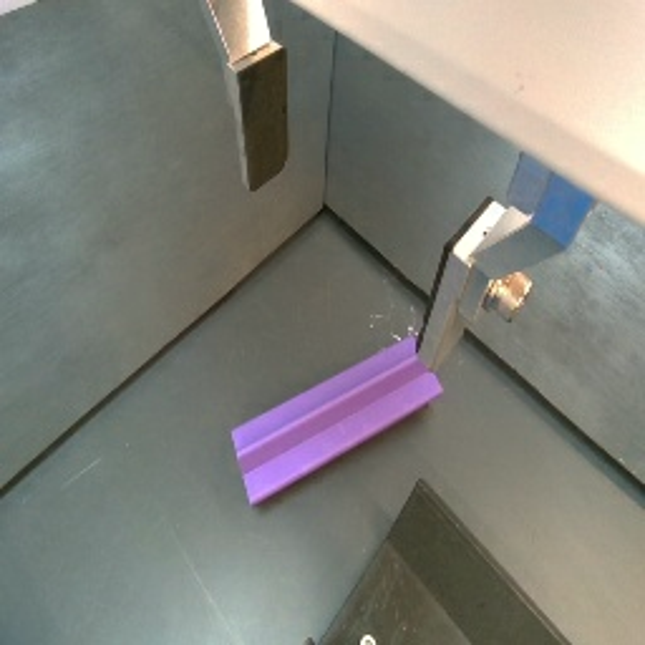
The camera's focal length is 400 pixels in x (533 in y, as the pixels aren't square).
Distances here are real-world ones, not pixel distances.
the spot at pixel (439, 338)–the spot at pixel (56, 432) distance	293 mm.
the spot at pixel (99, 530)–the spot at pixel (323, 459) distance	160 mm.
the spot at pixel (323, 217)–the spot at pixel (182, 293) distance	156 mm.
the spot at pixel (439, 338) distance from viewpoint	126 mm.
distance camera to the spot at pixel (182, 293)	336 mm.
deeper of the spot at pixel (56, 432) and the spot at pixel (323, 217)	The spot at pixel (323, 217).
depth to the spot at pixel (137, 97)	310 mm.
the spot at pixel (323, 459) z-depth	267 mm.
